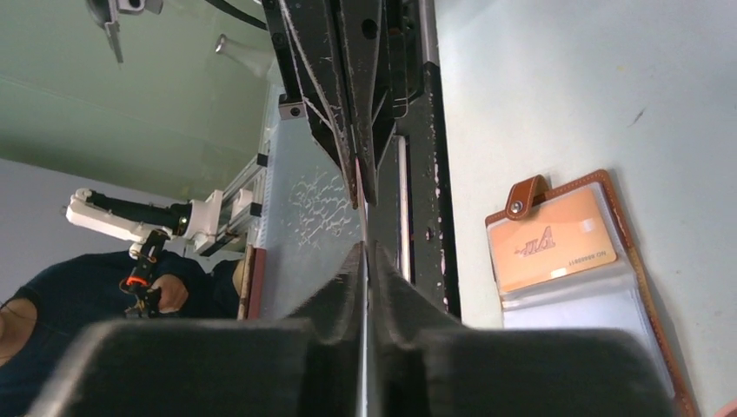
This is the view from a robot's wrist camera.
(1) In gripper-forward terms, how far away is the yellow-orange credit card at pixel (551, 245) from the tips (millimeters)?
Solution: 67 mm
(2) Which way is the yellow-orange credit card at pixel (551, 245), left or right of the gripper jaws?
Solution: Right
